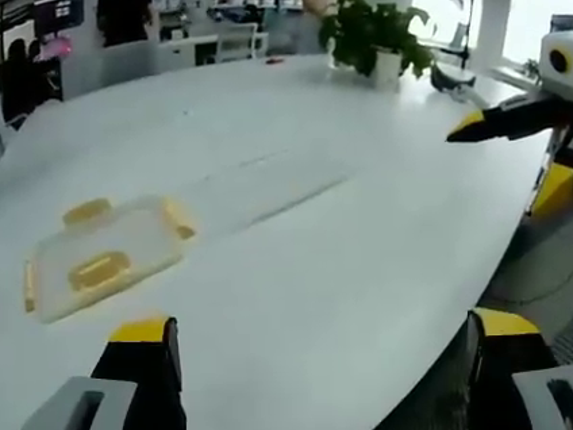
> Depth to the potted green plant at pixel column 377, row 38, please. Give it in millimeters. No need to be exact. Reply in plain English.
Approximately 674 mm.
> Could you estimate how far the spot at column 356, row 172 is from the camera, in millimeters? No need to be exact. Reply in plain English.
About 374 mm from the camera.
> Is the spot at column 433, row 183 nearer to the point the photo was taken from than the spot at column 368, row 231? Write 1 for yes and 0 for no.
0
